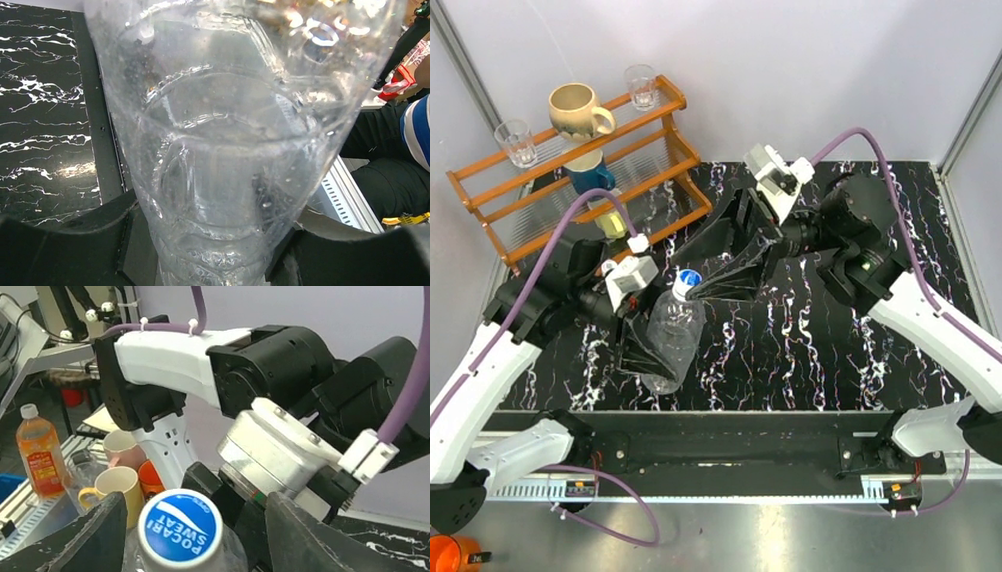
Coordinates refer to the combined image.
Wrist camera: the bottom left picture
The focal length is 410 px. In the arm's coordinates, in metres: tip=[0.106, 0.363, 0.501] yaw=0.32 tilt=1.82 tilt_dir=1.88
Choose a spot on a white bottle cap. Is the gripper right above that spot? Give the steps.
White bottle cap: at (181, 528)
Spot straight below the gripper: (192, 497)
Error right in the picture ≈ -0.004 m
Error up in the picture ≈ -0.015 m
Picture right, in the arm's axes = (cos(yaw), sin(yaw)) = (cos(0.32), sin(0.32)) = (0.949, 0.315)
Picture up, in the arm's axes = (-sin(yaw), cos(yaw)) = (-0.315, 0.949)
Move = error right × picture right + error up × picture up = -0.004 × (0.949, 0.315) + (-0.015) × (-0.315, 0.949) = (0.001, -0.015) m
Target = tip + move = (0.106, 0.363) + (0.001, -0.015) = (0.107, 0.348) m
Length of the move = √(0.001² + (-0.015)²) = 0.015 m
Lined up (within 0.02 m)? 0.015 < 0.02, so yes
